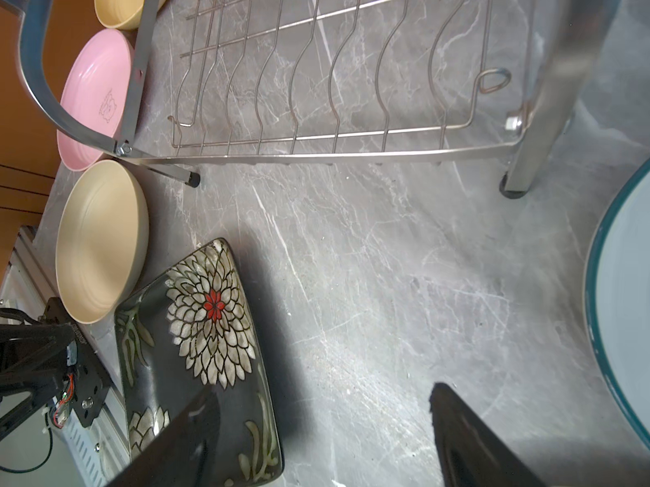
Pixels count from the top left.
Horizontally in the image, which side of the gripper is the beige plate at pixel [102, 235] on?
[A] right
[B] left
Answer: B
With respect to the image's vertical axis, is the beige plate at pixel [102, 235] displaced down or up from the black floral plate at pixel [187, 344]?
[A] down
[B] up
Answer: B
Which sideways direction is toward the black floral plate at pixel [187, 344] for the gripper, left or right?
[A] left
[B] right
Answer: A
